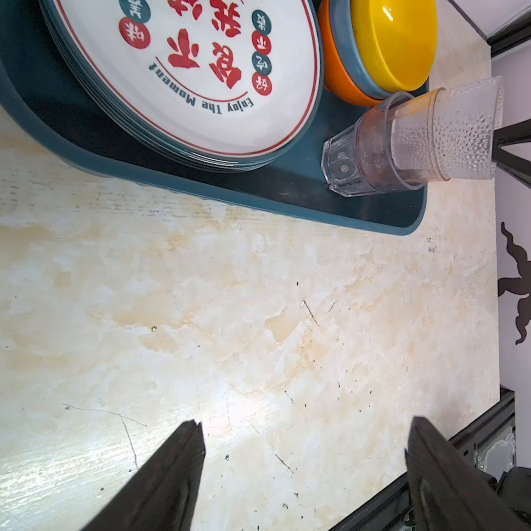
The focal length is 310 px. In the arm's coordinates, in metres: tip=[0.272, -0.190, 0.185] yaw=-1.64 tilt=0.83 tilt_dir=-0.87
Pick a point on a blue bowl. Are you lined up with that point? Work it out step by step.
Blue bowl: pixel (344, 29)
Where the gripper would land, going straight down: (153, 350)
Error right in the image: about 0.123 m
Error up in the image: about 0.247 m
Image right, in the arm's axes = (cos(yaw), sin(yaw)) = (cos(-1.64), sin(-1.64)) = (-0.069, -0.998)
Image up, in the arm's axes = (-sin(yaw), cos(yaw)) = (0.998, -0.069)
Move = error right * image right + error up * image up = 0.123 * (-0.069, -0.998) + 0.247 * (0.998, -0.069) = (0.238, -0.140) m
Goal = tip + move = (0.272, -0.190) + (0.238, -0.140) = (0.510, -0.330) m
Distance to move = sqrt(0.238^2 + (-0.140)^2) = 0.276 m
Lined up (within 0.02 m)? 0.276 >= 0.02, so no
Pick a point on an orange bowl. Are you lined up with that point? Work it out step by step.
Orange bowl: pixel (338, 83)
Where the gripper would land, going straight down: (153, 350)
Error right in the image: about 0.146 m
Error up in the image: about 0.227 m
Image right, in the arm's axes = (cos(yaw), sin(yaw)) = (cos(-1.64), sin(-1.64)) = (-0.069, -0.998)
Image up, in the arm's axes = (-sin(yaw), cos(yaw)) = (0.998, -0.069)
Move = error right * image right + error up * image up = 0.146 * (-0.069, -0.998) + 0.227 * (0.998, -0.069) = (0.216, -0.161) m
Goal = tip + move = (0.272, -0.190) + (0.216, -0.161) = (0.488, -0.351) m
Distance to move = sqrt(0.216^2 + (-0.161)^2) = 0.269 m
Lined up (within 0.02 m)? 0.269 >= 0.02, so no
